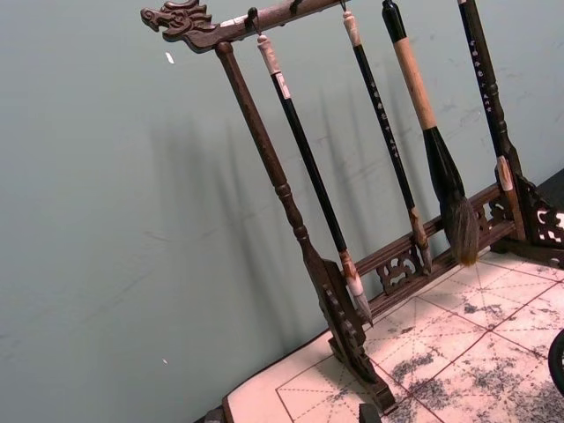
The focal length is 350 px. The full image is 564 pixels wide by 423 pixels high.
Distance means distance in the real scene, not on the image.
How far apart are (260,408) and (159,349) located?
118 millimetres

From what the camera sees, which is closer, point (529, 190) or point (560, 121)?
point (529, 190)

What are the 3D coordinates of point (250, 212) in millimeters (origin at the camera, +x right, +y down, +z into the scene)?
(-31, -1, 353)

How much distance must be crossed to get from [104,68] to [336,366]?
1.078 feet

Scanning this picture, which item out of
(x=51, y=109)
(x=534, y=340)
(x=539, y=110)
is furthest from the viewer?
(x=539, y=110)

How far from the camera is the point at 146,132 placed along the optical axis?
0.333 metres

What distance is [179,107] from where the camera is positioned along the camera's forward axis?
33.6cm

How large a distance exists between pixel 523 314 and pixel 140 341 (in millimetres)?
328

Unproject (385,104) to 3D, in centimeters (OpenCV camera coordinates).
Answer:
(11.1, -11.6, 36.7)

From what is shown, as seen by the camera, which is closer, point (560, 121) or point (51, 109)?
point (51, 109)

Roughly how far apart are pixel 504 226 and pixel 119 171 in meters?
0.359

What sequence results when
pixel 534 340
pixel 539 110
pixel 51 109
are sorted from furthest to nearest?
pixel 539 110, pixel 51 109, pixel 534 340

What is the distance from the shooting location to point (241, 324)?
1.160 feet

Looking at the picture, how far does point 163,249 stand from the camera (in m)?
0.334

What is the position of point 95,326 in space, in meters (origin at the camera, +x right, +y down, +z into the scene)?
(-0.176, 0.107, 0.326)

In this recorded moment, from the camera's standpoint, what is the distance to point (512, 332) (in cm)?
24.0

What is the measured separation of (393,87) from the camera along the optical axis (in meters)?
0.371

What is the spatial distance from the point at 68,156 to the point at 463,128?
1.392ft

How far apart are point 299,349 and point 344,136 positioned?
0.727ft

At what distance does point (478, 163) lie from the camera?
1.353 feet

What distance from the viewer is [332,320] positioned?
0.815 feet

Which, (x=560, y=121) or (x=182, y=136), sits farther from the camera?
(x=560, y=121)

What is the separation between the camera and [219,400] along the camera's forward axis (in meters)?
0.353
